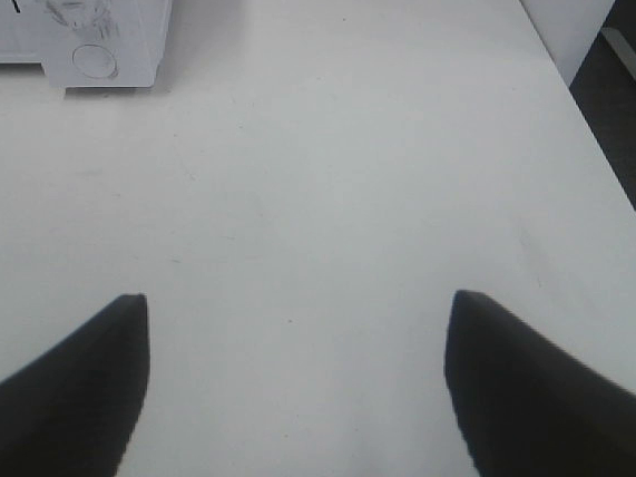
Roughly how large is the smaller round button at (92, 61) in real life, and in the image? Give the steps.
Physical size ≈ 3.6 cm
Edges: (72, 61), (115, 61)
Size in the image = 115 - 72 = 43 px
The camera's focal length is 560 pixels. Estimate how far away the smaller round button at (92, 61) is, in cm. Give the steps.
Distance = focal length × physical size / size in the image = 560 × 3.6 / 43 = 46.9 cm
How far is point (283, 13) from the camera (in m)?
0.62
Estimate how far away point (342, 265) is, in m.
0.41
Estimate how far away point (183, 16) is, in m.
0.61
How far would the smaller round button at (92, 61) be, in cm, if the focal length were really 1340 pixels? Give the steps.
Distance = focal length × physical size / size in the image = 1340 × 3.6 / 43 = 112.2 cm
